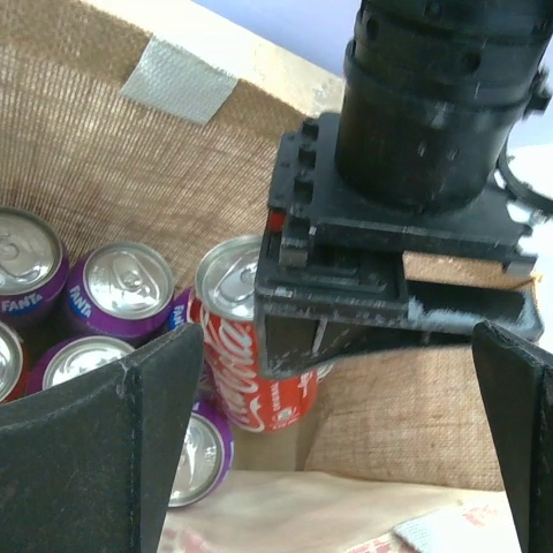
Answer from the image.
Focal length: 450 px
If each half of the frame held a separate inventory, which half's inventory, right or left, would contain the purple can at [16, 262]? Format: JSON
=> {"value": "left"}
A guess about which side of the purple can at [16, 262] the red can at [257, 403] is on turned out correct. Which side was guessed, right or left? Format: JSON
=> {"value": "right"}
